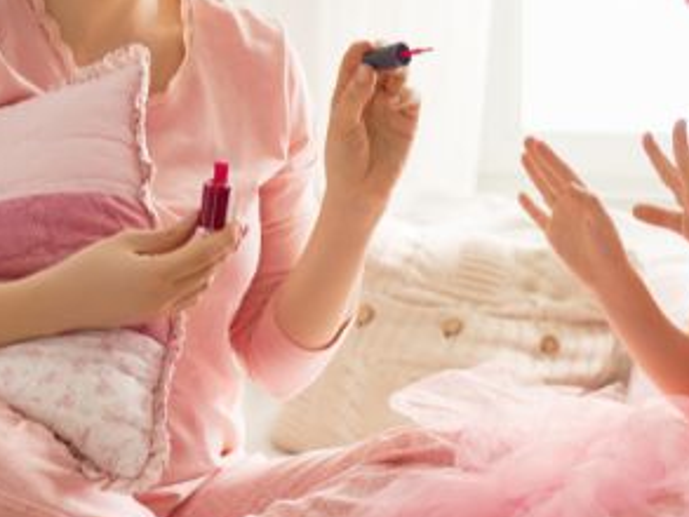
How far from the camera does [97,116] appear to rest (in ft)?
4.73

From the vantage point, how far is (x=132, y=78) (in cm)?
146

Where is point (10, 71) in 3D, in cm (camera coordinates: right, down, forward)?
(-28, -16, 151)

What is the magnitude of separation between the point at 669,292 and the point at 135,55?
2.67 ft

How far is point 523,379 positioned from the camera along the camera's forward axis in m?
2.05

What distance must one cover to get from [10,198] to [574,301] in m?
0.88

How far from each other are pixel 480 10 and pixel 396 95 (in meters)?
1.08

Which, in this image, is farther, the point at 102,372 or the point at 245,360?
the point at 245,360

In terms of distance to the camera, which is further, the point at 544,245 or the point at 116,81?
the point at 544,245

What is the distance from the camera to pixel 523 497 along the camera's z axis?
4.54ft

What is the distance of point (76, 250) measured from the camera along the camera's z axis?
144cm

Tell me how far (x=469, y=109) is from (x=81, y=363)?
1.34 m

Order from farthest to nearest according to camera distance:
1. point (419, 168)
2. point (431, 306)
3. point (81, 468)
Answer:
point (419, 168), point (431, 306), point (81, 468)

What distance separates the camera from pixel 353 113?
1.57m

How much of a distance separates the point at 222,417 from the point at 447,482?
1.02 feet

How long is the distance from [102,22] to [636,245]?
2.78ft

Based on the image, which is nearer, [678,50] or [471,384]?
[471,384]

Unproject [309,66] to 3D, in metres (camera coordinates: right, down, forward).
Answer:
(-0.05, -0.28, 2.64)

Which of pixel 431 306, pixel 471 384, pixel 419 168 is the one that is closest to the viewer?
pixel 471 384

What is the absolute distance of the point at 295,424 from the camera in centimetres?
216

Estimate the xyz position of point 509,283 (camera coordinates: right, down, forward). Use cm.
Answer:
(20, 3, 215)

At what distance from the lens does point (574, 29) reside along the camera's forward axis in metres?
2.84

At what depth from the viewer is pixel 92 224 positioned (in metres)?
1.44
